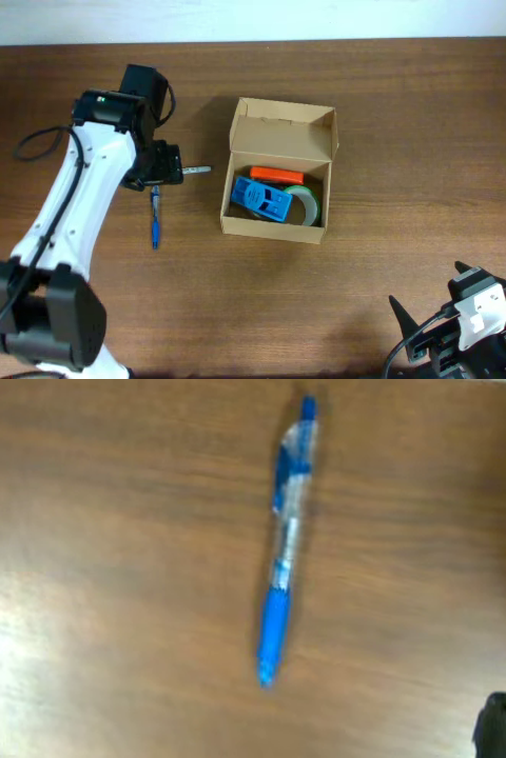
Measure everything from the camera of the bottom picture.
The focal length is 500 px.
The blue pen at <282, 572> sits 5.7 inches from the gripper's fingertips.
